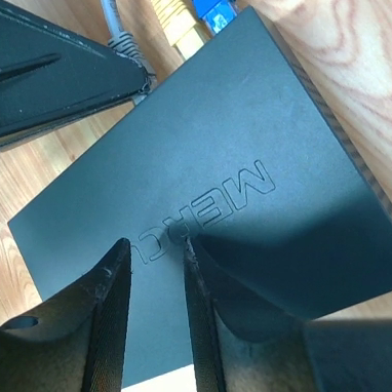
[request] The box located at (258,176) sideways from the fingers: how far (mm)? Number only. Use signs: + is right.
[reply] +33
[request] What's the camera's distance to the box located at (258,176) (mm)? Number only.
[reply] 132
